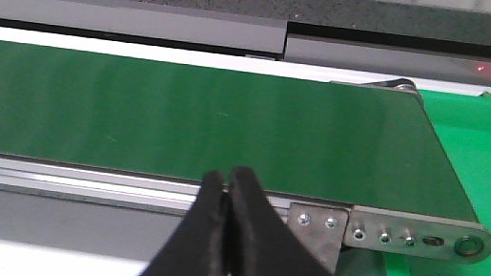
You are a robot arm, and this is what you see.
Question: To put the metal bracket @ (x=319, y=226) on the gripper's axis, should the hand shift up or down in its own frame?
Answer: down

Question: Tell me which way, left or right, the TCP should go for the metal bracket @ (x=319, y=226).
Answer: right

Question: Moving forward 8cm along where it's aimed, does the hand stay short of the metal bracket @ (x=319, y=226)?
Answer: yes

